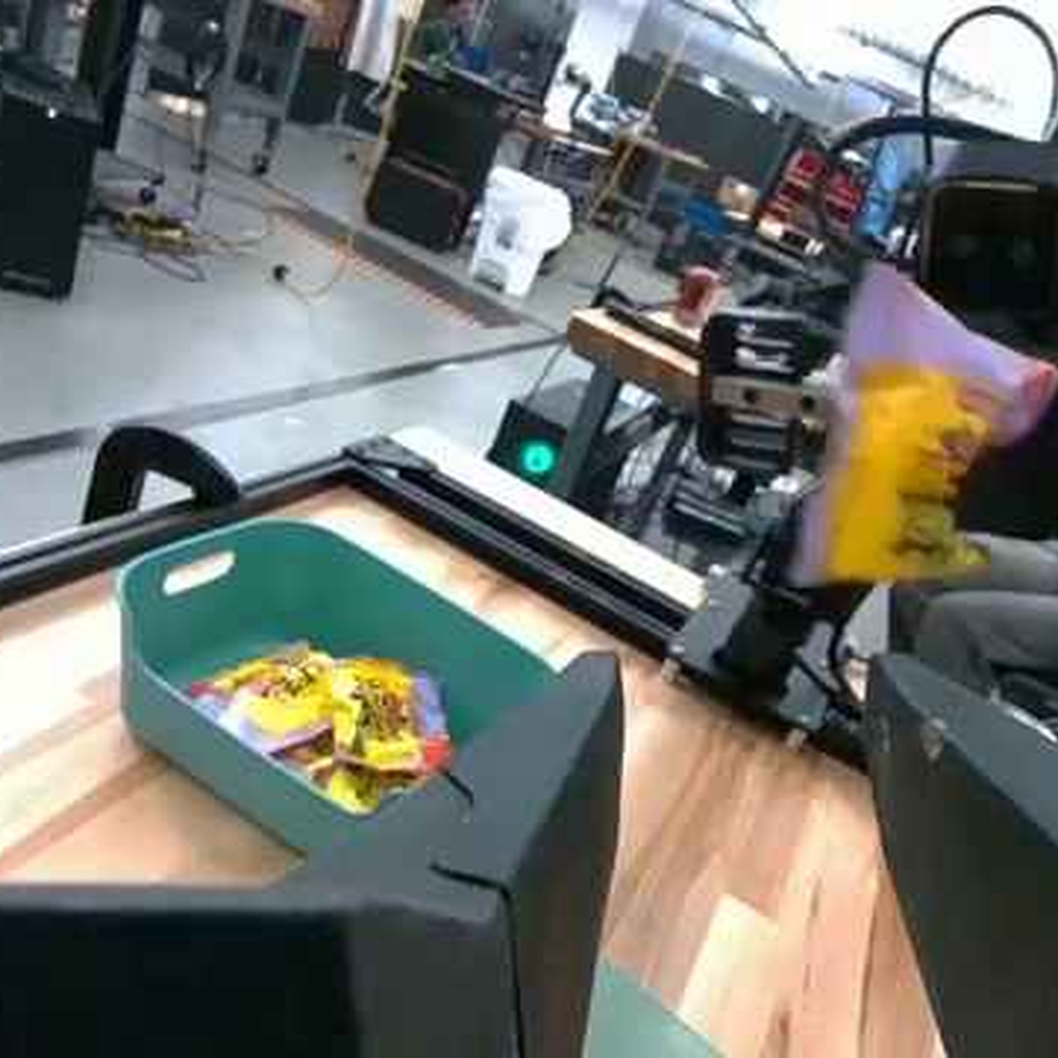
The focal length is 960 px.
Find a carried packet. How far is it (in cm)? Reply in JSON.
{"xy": [944, 395], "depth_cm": 23.4}
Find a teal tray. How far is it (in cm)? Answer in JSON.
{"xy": [280, 583], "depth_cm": 54.7}
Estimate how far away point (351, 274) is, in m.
4.720
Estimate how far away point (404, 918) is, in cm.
4.0
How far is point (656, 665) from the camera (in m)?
0.741
